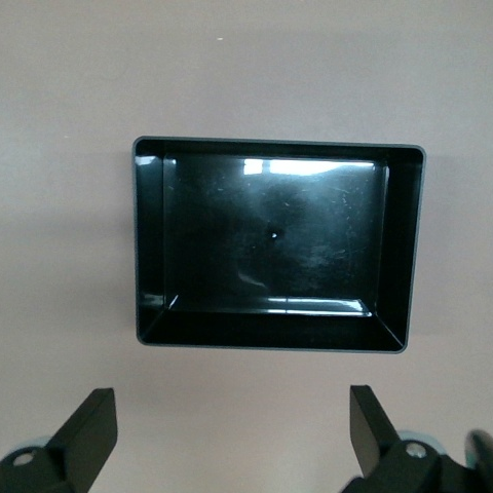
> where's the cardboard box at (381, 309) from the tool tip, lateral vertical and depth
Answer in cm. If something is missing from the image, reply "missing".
missing
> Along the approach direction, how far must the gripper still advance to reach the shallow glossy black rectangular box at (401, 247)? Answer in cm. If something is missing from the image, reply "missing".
about 33.0 centimeters
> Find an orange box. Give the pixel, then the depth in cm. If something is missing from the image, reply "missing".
missing
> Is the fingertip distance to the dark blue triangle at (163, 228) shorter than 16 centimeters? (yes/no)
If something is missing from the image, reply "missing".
missing
